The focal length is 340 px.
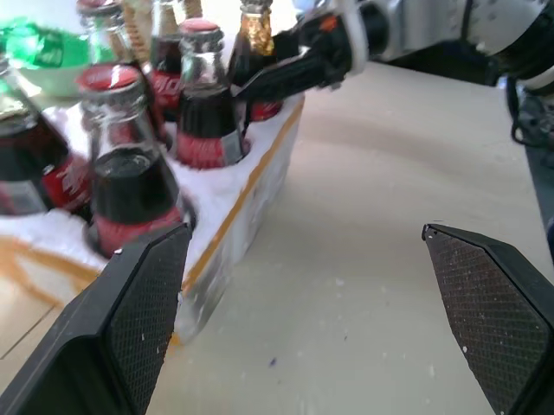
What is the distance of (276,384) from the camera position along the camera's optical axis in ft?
0.765

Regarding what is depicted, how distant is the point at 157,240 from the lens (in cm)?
8.2

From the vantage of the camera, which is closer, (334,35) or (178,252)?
(178,252)

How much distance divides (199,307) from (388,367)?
0.469 feet

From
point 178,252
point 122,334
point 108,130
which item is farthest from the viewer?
point 108,130

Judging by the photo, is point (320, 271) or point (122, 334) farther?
point (320, 271)

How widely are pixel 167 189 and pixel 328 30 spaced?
174mm

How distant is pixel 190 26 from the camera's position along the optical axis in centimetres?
21.4

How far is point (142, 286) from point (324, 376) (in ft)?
0.681

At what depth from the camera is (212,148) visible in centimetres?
24.9

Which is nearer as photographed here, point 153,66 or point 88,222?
point 88,222

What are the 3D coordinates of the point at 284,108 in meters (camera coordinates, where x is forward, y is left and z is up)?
(0.314, -0.007, 0.092)

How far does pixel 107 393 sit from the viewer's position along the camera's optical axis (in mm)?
61

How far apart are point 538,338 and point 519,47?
0.306 meters

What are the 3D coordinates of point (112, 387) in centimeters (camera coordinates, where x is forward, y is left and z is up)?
(6.1, 3.0, -3.3)

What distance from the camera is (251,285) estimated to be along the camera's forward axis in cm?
28.9

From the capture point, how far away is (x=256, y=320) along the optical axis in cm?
26.7

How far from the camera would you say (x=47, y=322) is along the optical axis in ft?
0.839

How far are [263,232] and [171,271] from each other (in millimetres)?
246

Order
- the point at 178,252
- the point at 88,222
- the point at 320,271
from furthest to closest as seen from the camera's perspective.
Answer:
the point at 320,271, the point at 88,222, the point at 178,252

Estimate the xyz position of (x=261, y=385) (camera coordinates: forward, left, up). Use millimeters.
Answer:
(232, 10, -121)

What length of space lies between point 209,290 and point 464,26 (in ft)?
0.932

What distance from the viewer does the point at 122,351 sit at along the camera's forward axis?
0.061 metres
